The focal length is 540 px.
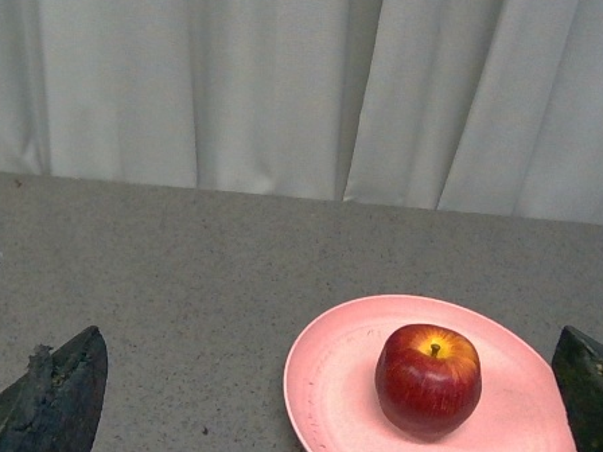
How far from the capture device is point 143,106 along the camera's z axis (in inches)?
27.16

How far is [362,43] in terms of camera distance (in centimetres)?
64.9

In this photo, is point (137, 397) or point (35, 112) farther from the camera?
point (35, 112)

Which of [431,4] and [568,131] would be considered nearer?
[431,4]

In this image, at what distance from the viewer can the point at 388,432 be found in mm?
410

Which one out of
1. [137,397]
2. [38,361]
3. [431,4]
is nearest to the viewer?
[38,361]

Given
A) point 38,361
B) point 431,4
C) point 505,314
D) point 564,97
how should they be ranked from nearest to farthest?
point 38,361
point 505,314
point 431,4
point 564,97

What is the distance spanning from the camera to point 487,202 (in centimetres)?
72.6

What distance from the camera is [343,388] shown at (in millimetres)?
443

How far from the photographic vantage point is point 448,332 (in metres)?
0.407

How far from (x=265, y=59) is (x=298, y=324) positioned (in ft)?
1.076

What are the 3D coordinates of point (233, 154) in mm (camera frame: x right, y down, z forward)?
(-93, -97, 729)

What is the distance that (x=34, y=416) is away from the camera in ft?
0.234

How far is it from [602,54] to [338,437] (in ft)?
1.715

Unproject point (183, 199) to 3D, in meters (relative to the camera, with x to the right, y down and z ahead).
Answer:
(-0.157, -0.035, 0.713)

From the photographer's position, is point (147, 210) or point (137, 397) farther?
point (147, 210)

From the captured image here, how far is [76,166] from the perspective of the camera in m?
0.745

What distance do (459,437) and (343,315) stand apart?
0.466ft

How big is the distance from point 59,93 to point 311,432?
544 mm

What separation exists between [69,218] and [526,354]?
20.95 inches

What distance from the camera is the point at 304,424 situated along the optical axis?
39.9 centimetres

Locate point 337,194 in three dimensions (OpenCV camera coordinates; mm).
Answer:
(48, -43, 748)

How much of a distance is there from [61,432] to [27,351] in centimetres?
44.5
